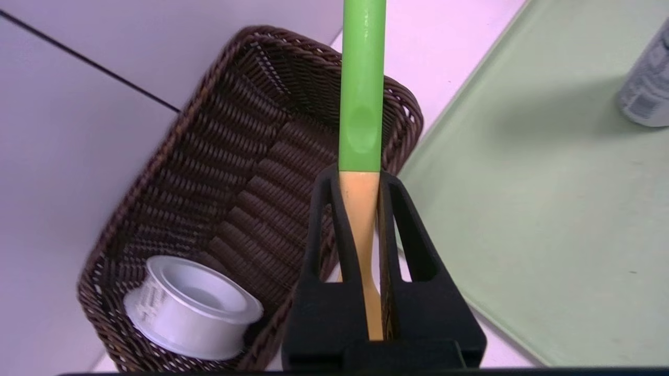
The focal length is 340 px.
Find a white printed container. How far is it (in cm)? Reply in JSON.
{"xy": [191, 309], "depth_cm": 24.5}
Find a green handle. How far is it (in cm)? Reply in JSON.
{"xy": [361, 116], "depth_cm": 12.2}
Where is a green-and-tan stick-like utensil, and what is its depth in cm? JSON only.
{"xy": [368, 74], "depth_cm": 12.0}
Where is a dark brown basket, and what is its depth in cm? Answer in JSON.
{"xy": [212, 209], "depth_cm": 36.4}
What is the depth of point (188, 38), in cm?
27.4
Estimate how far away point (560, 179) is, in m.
0.264
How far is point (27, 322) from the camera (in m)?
0.315
